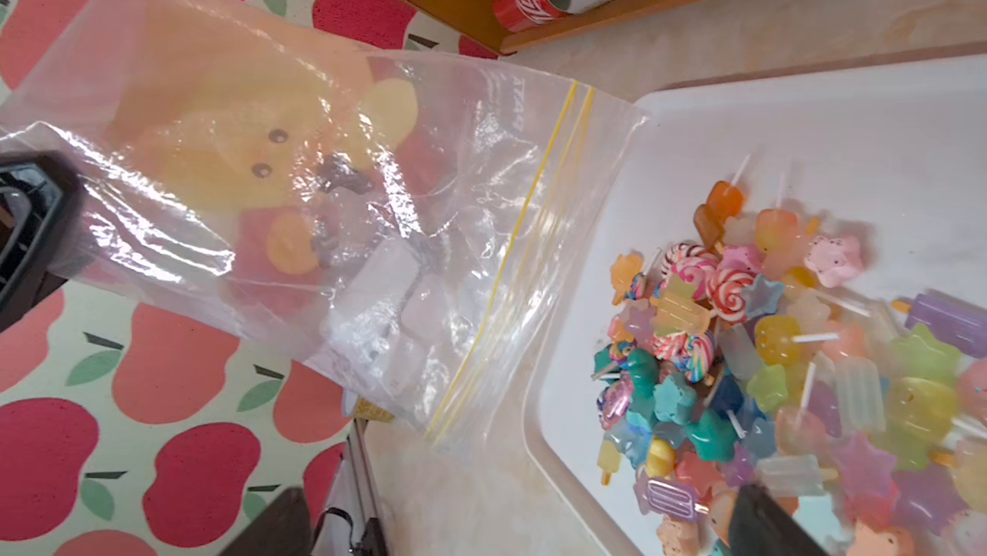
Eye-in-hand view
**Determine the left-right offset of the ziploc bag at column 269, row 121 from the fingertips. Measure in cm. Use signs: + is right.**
-8.8

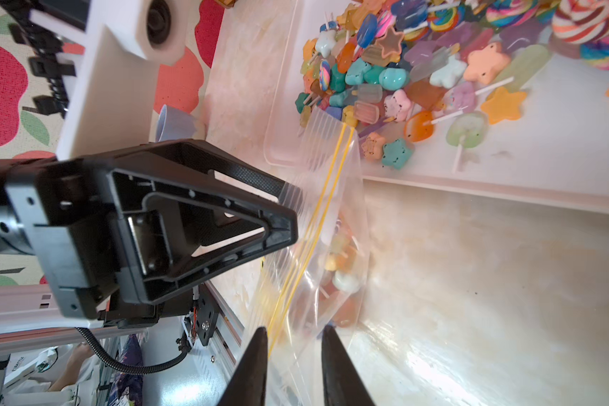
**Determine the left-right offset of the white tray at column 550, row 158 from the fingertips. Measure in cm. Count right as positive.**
14.7

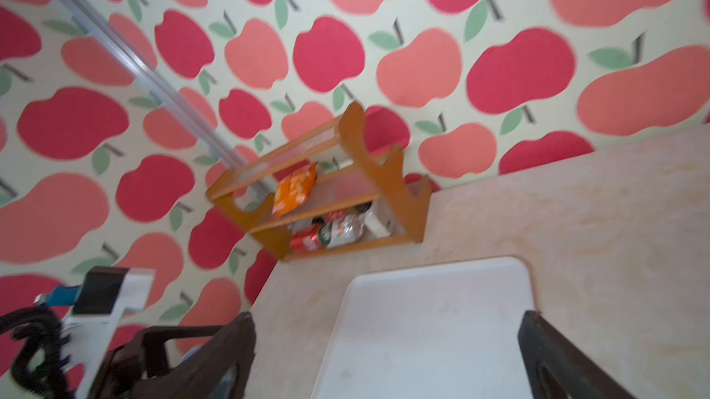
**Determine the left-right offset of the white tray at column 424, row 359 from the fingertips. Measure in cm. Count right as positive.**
6.2

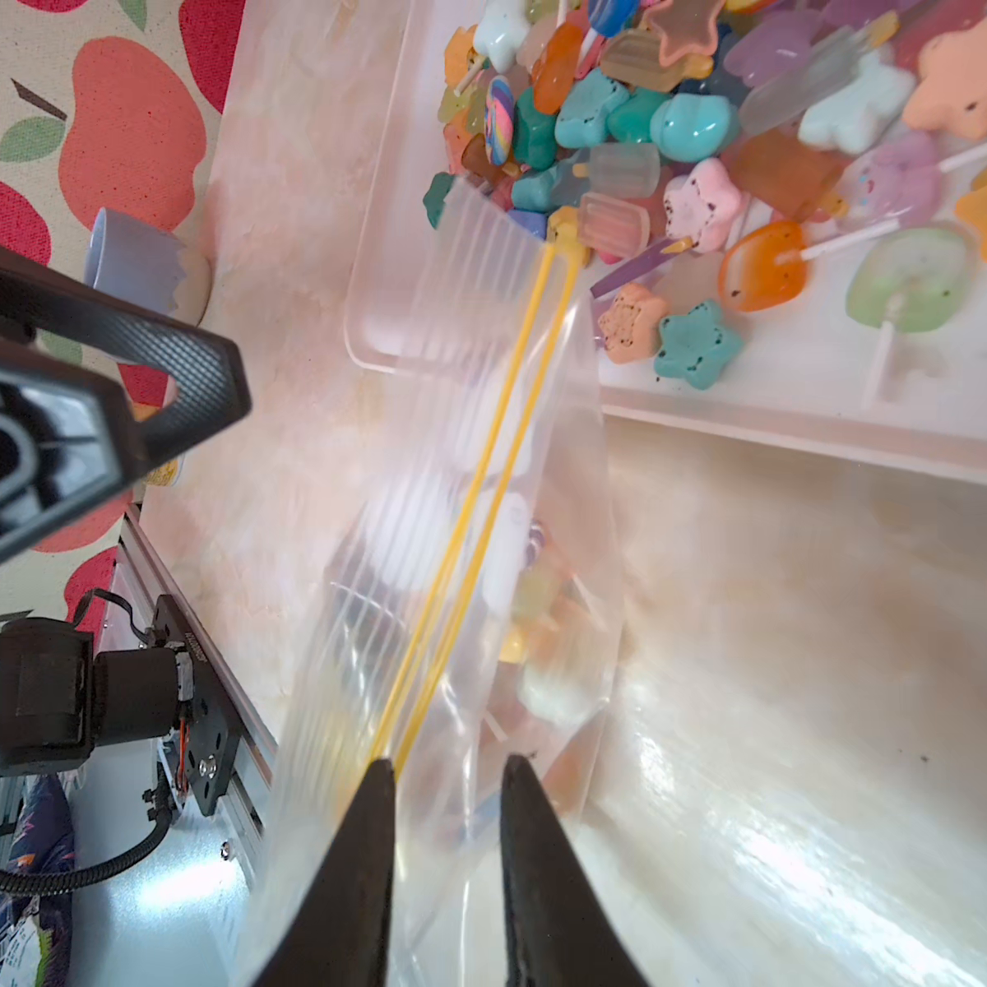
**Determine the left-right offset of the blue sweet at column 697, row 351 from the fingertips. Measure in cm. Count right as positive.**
7.1

